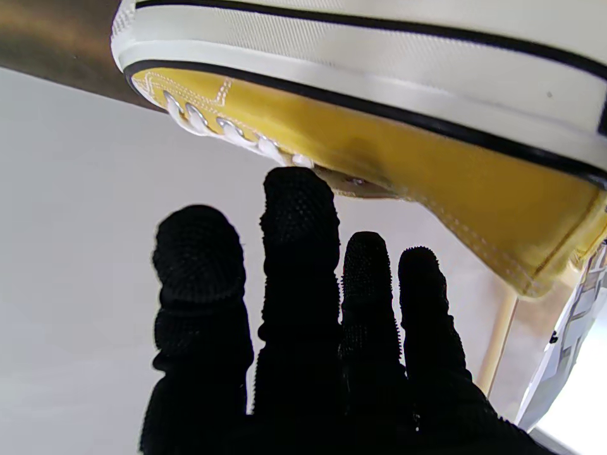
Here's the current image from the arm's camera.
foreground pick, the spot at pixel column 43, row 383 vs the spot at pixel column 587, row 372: the spot at pixel column 43, row 383
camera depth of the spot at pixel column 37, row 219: 0.253 meters
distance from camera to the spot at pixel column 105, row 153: 0.259 meters
